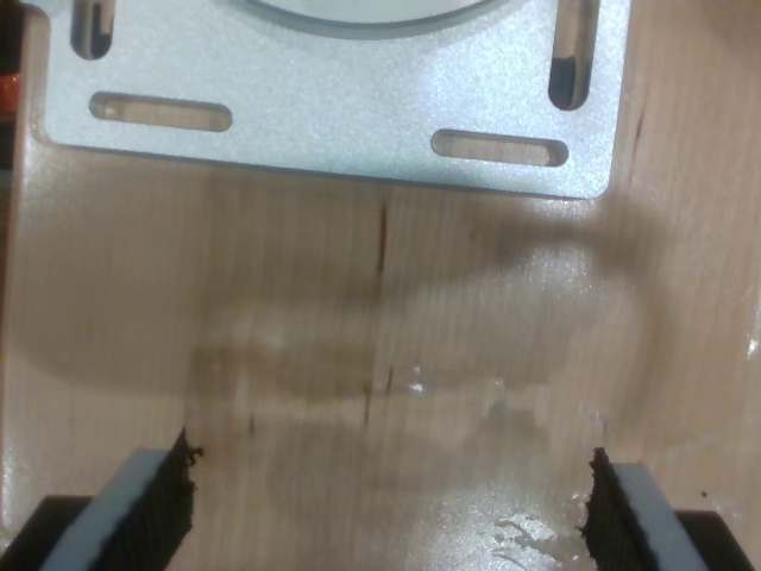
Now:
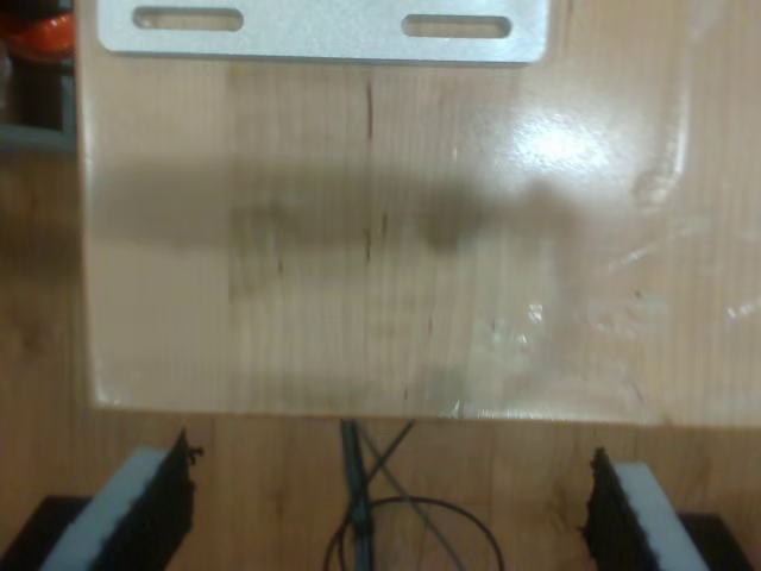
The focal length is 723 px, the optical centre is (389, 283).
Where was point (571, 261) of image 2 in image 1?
[621, 443]
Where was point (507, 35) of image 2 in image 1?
[561, 163]
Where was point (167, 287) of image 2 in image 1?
[103, 441]
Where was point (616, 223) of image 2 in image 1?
[680, 400]
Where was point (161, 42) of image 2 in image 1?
[123, 138]
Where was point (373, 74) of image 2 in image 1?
[391, 196]
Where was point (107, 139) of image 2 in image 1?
[44, 251]
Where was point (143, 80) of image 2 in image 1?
[97, 181]
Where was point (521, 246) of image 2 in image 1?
[560, 420]
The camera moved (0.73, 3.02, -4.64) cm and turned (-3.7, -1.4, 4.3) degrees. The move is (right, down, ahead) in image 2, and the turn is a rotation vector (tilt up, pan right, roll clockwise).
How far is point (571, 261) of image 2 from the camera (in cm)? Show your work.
In image 1: (621, 443)
Lens distortion: small
Corrected for the turn = (621, 443) rotated by (3.7, 1.4, -4.3) degrees = (647, 377)
Shift in y = 377 - 261 = 116 px
Pixels from centre = 377 - 283 = 94 px
Depth = (focal length * move down - pixels from centre * move ahead) / shift = (723 * 3.02 - 94 * (-4.64)) / 116 = (2183.46 - (-436.16)) / 116 = 2619.62 / 116 = 22.6 cm
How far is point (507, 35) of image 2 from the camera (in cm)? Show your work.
In image 1: (561, 163)
Lens distortion: small
Corrected for the turn = (561, 163) rotated by (3.7, 1.4, -4.3) degrees = (571, 100)
Shift in y = 100 - 35 = 65 px
Pixels from centre = 100 - 283 = -183 px
Depth = (focal length * move down - pixels from centre * move ahead) / shift = (723 * 3.02 - (-183) * (-4.64)) / 65 = (2183.46 - 849.12) / 65 = 1334.34 / 65 = 20.5 cm
